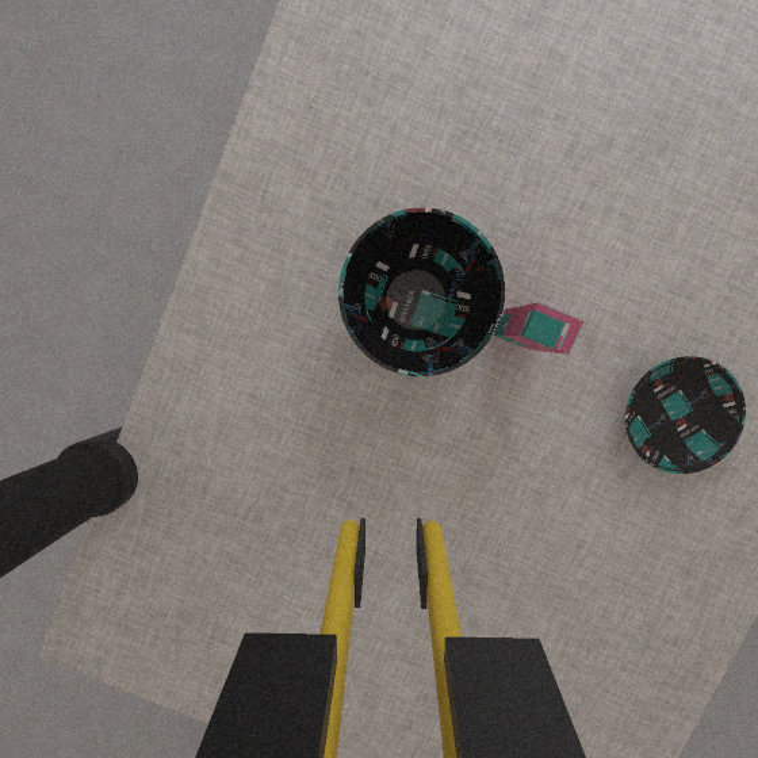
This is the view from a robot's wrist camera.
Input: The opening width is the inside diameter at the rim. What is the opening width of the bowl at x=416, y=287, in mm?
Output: roughly 150 millimetres
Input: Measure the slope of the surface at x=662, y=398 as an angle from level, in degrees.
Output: roughly 0°
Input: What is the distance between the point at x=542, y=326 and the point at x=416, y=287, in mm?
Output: roughly 155 millimetres
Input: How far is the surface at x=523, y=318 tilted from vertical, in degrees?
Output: roughly 0°
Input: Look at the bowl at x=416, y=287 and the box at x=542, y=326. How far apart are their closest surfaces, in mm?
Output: roughly 18 millimetres
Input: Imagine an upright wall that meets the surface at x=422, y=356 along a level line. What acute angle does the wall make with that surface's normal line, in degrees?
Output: roughly 60°
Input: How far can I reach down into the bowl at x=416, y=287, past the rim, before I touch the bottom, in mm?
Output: roughly 77 millimetres
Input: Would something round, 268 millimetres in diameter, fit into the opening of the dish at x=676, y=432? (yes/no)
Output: no
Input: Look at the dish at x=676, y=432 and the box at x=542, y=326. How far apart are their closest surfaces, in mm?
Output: roughly 115 millimetres
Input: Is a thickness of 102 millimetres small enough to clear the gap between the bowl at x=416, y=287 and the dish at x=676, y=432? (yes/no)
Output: yes
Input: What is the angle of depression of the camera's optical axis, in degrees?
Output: roughly 84°
